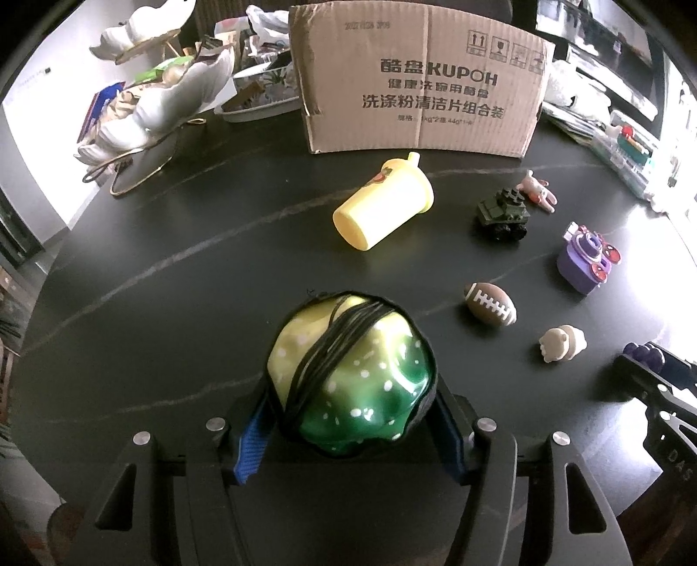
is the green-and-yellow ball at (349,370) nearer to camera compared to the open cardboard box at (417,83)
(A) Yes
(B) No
A
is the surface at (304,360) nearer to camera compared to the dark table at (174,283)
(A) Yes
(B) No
A
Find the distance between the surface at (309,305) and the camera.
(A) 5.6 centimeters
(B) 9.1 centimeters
B
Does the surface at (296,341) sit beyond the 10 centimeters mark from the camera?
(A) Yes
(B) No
B
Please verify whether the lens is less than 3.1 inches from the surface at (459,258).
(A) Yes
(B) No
B
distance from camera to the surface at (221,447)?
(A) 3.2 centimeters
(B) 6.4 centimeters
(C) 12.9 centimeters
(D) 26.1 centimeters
B
